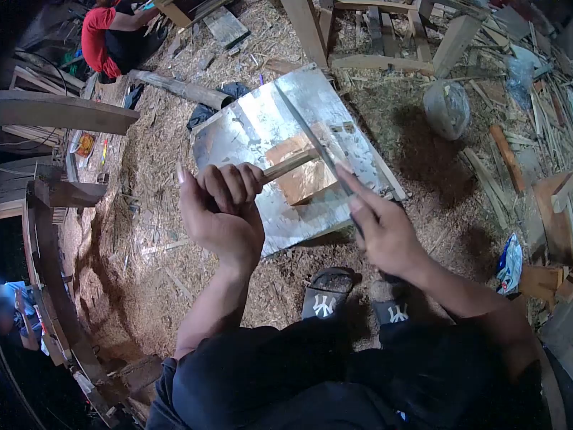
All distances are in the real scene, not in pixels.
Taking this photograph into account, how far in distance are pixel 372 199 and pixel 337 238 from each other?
0.284 metres

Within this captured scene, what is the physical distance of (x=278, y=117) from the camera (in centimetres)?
38.9

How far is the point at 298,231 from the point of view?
0.377 m

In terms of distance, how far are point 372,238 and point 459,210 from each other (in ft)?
1.311

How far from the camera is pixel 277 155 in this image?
346mm

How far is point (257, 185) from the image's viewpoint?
23.3 cm

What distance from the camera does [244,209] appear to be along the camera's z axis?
22.3 centimetres

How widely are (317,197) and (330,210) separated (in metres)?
0.031

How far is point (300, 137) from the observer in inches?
13.60

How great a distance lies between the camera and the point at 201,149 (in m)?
0.421

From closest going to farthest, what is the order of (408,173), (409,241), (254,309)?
(409,241)
(408,173)
(254,309)

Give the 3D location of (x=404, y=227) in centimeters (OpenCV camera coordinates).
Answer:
(13.9, 1.4, 23.3)

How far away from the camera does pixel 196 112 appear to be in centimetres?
65.8

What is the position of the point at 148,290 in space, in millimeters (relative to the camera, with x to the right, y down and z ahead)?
(-636, 333, 815)

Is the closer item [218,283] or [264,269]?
[218,283]

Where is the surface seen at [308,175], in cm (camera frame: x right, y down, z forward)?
(3.3, -6.1, 33.7)

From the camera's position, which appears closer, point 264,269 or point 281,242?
point 281,242

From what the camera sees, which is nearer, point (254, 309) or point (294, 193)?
point (294, 193)

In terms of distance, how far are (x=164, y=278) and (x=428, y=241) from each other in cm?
91.7

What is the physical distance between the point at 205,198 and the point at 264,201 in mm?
194

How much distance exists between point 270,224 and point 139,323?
3.074ft

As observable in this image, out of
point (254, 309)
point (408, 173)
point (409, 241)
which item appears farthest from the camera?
point (254, 309)

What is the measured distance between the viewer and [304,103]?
376 millimetres
